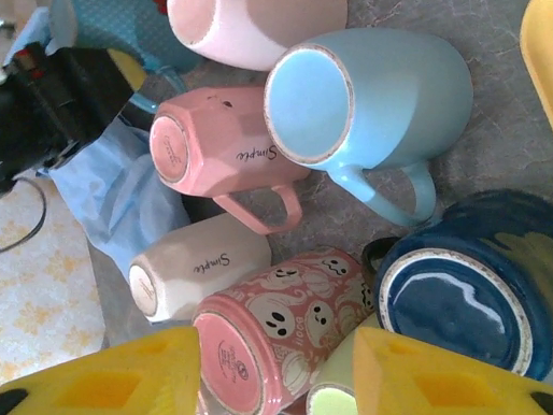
**Question:** From the camera's angle, does the ghost-patterned pink mug @ (283, 337) head right if it's pushed away from the light blue mug @ (369, 95)?
[A] no
[B] yes
**Answer:** [A]

**Question:** To push the light blue mug @ (369, 95) toward the navy mug @ (477, 277), which side of the light blue mug @ (369, 95) does my hand go on, left or right, from the camera's view?
[A] left
[B] right
**Answer:** [A]

**Question:** Reading the scene right to left like a line of text, which comes first, the navy mug @ (477, 277) or the ghost-patterned pink mug @ (283, 337)?
[A] the navy mug
[B] the ghost-patterned pink mug
**Answer:** [A]

